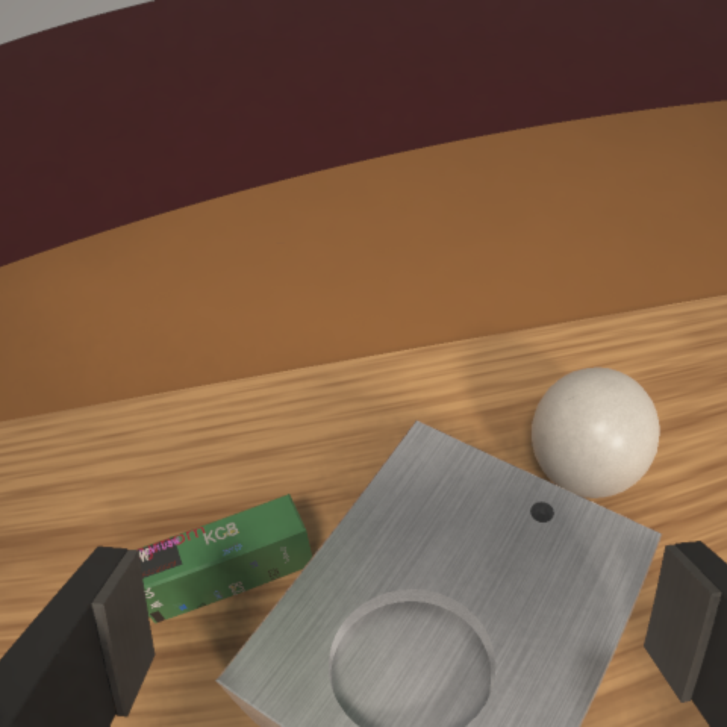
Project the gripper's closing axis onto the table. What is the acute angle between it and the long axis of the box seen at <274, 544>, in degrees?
24 deg
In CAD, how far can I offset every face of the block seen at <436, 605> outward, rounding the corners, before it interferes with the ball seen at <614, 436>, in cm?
2 centimeters
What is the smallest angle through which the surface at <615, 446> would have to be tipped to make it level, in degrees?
49 deg
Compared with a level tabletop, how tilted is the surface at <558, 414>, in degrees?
51 deg
